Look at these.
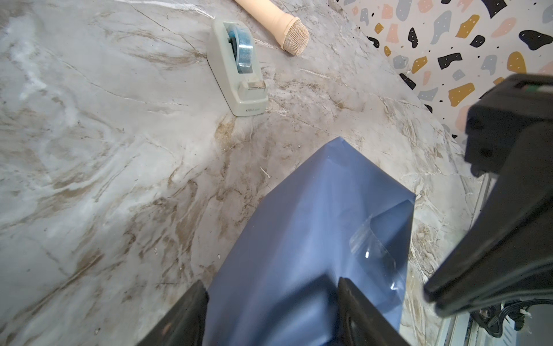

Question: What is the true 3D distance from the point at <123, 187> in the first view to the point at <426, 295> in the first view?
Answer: approx 24.5 centimetres

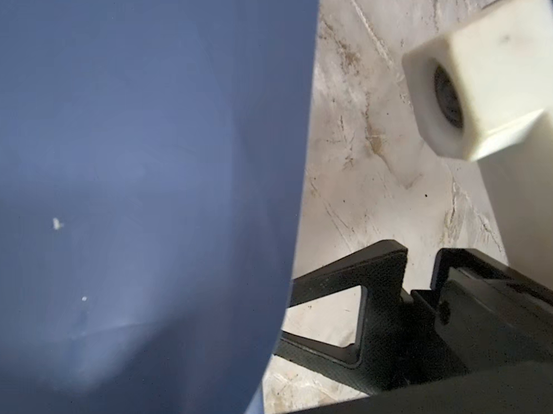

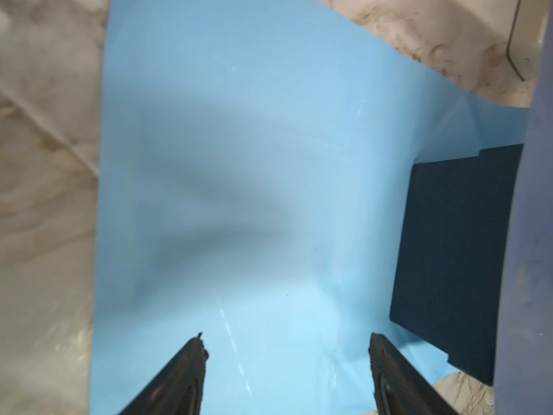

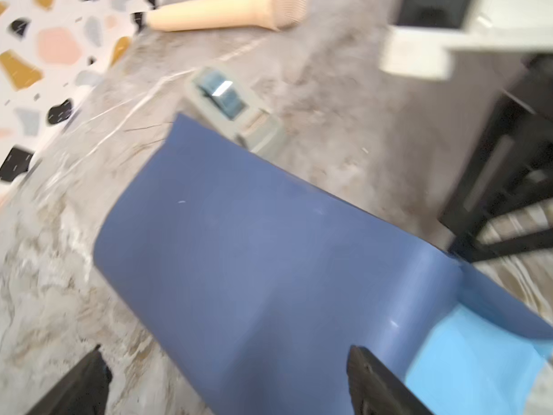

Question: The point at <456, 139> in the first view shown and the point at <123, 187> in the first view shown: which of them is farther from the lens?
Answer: The point at <456, 139> in the first view shown.

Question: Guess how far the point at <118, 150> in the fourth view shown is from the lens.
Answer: I'd estimate 35.9 centimetres.

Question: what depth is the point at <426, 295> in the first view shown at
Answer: 8.5 centimetres, roughly.

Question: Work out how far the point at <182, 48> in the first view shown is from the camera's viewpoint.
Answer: Somewhere near 28.0 centimetres.

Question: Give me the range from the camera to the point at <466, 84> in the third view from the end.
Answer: It's roughly 10.6 centimetres from the lens.

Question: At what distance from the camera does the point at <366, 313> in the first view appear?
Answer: The depth is 6.9 centimetres.

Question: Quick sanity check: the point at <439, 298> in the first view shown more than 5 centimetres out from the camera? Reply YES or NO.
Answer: YES.

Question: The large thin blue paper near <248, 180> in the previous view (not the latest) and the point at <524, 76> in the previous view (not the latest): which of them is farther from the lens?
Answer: The point at <524, 76> in the previous view (not the latest) is the farther one.

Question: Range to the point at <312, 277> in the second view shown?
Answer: 15.7 centimetres, roughly.

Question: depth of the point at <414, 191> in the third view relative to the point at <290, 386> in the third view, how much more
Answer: The point at <414, 191> in the third view is farther by 3.1 centimetres.

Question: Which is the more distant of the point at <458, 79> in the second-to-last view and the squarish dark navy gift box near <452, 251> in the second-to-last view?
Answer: The point at <458, 79> in the second-to-last view is farther.

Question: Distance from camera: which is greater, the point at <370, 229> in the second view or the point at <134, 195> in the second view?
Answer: Farther: the point at <370, 229> in the second view

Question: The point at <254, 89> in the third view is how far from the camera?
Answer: The depth is 13.7 centimetres.

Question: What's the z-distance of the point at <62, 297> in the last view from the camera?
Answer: 29.5 centimetres, roughly.

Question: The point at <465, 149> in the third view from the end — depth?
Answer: Roughly 11.4 centimetres from the viewpoint.

